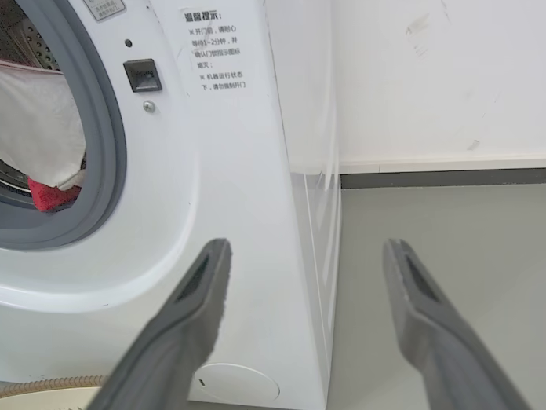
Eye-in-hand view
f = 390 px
Query: What distance separates the spot at pixel (318,397) from the spot at pixel (101,22), in centimetres? Format: JSON
Result: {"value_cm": 47.0}
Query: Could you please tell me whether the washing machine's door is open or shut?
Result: The door is open.
Query: If you measured straight from the dark skirting at (491,173) to the spot at pixel (384,210) with a ruler, what would you get, in centimetres? Format: JSON
Result: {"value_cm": 27.0}
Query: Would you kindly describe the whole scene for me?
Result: A white washing machine with a round grey-rimmed opening fills the left side, and white and red fabric can be seen in its drum. To the right are a plain grey floor and a white wall with a few scuff marks and a dark strip along its base. Two grey gripper fingers reach in from the bottom, and part of a pale object with a tan rim sits in the lower left corner.
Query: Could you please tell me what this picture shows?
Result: It shows the front of a white front-loading washing machine with laundry inside, beside a pale wall and a grey floor, with two grey gripper fingers in the foreground.
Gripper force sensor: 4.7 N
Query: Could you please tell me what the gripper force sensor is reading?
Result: 4.7 N
